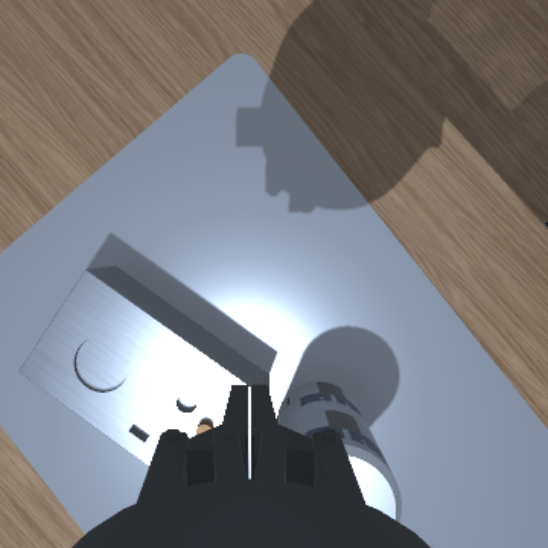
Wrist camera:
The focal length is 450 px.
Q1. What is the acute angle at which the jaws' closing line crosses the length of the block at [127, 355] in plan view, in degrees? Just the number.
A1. 35

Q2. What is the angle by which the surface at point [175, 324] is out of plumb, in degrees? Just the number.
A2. 1

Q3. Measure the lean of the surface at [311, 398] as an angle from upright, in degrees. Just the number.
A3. 0

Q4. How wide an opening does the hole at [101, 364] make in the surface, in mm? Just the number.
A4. 39

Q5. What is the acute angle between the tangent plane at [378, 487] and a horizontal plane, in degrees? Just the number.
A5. 0

